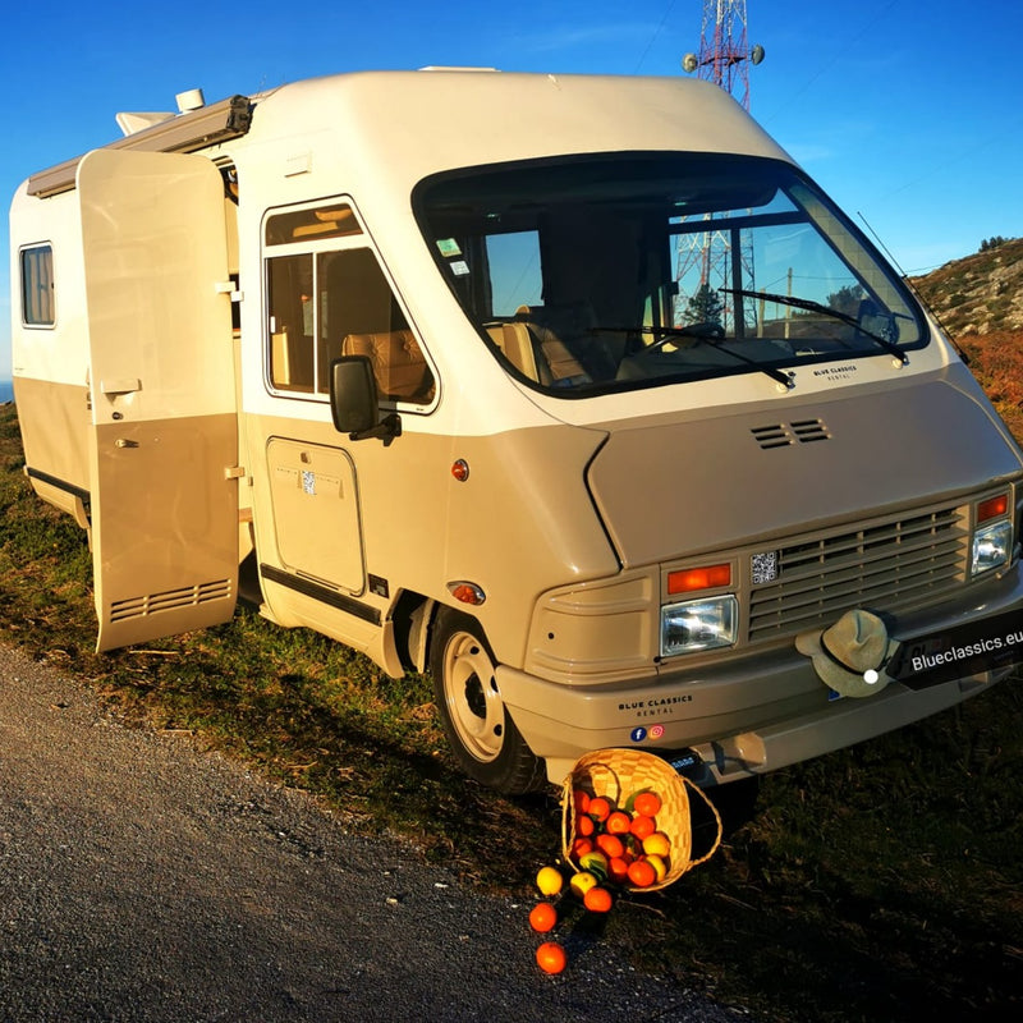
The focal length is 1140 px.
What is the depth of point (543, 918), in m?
3.775
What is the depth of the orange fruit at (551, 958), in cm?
356.1
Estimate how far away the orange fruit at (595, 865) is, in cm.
405.1
